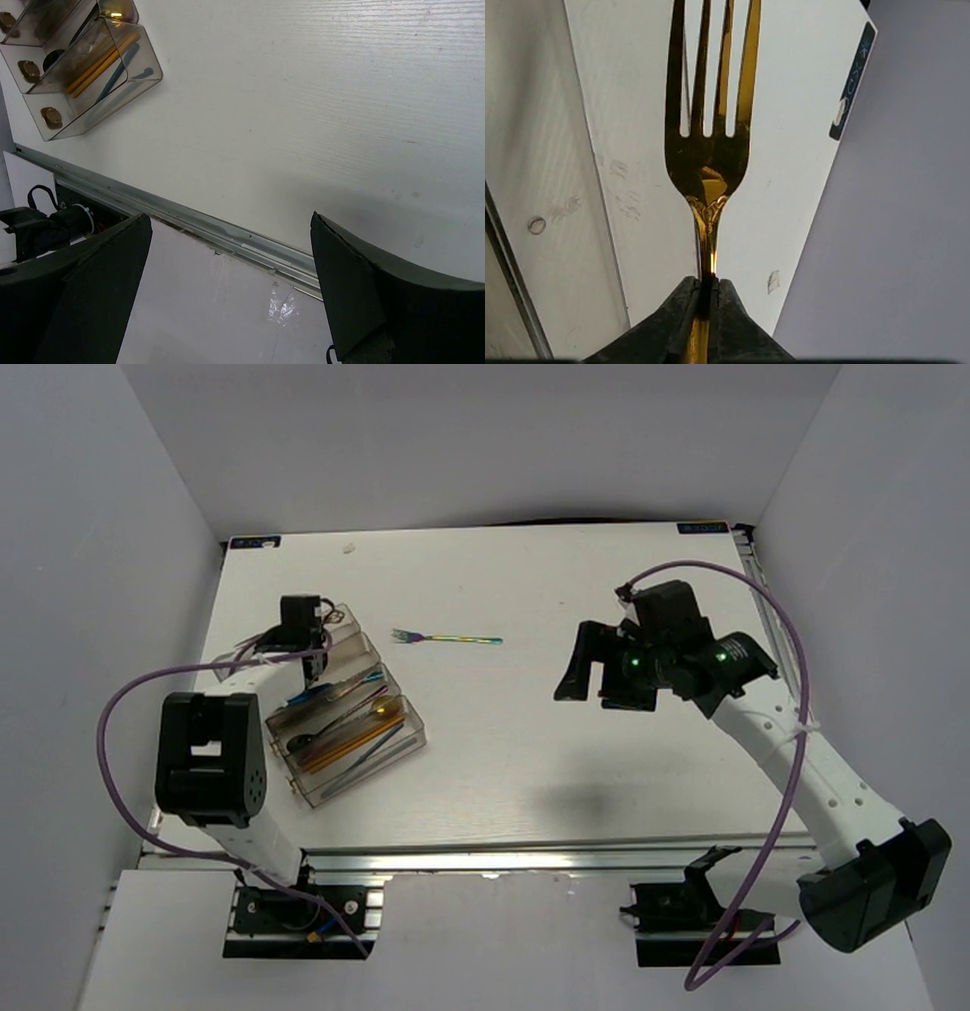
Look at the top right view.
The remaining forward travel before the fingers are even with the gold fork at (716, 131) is 2.2 centimetres.
